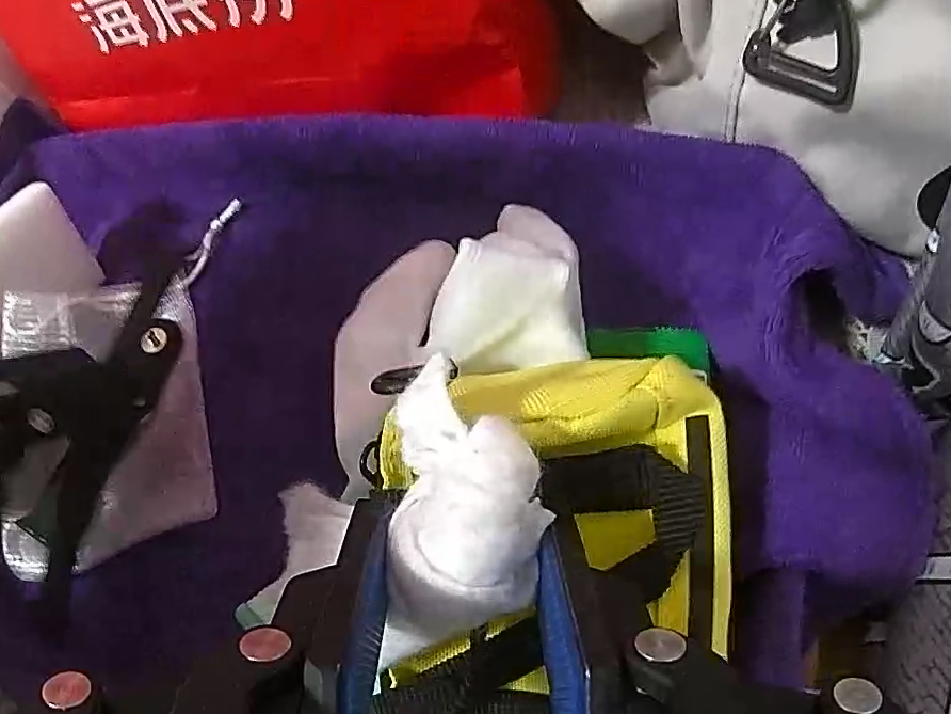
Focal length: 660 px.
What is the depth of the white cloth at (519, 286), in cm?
16.2
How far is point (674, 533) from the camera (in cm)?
11.6
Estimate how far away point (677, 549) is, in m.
0.115
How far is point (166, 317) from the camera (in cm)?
22.3
